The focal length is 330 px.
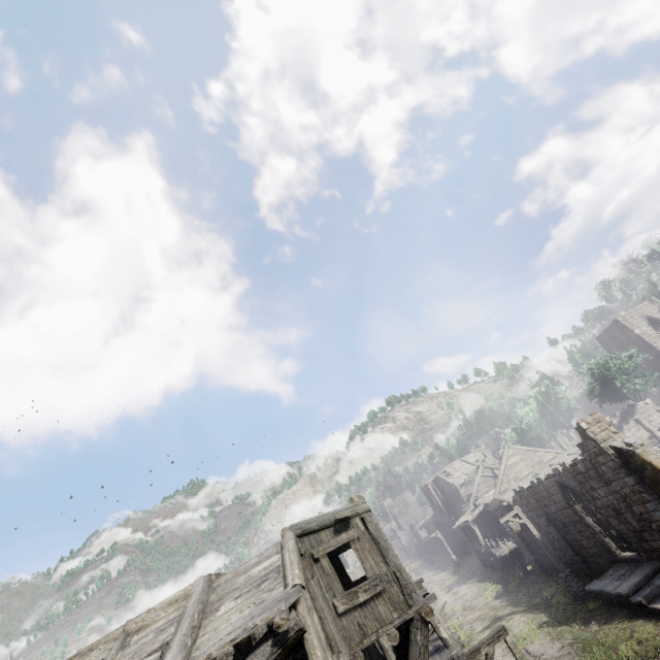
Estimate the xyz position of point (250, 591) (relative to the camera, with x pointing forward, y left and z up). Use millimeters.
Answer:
(7570, 1833, -5997)

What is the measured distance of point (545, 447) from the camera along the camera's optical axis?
136 ft

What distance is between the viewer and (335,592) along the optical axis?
28.2 ft

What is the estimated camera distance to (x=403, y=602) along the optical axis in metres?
8.41

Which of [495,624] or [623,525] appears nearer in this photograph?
[623,525]

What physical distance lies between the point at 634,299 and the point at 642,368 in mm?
9714

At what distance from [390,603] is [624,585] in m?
13.9

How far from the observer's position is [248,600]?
286 inches

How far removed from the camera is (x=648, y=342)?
3516 centimetres

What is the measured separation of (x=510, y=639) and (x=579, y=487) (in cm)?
896

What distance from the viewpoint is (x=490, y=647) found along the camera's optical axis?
26.4 ft

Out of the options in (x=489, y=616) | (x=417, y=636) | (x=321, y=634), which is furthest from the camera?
(x=489, y=616)

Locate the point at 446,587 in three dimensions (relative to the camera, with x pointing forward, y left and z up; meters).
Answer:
(38.75, -13.62, -30.21)

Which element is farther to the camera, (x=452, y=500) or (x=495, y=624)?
(x=452, y=500)

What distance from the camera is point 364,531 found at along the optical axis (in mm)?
9336

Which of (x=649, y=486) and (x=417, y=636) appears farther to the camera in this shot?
(x=649, y=486)

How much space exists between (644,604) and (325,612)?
1443 centimetres

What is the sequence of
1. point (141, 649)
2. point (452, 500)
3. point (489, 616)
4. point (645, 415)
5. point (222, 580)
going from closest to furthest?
point (141, 649) < point (222, 580) < point (489, 616) < point (645, 415) < point (452, 500)

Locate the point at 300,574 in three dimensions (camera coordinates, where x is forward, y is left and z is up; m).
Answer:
(7.25, 0.65, -5.38)

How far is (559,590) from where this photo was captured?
19.7 m

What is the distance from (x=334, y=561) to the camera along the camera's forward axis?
12.6m

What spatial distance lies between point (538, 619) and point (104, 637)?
21.0 metres

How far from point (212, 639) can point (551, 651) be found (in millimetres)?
16626
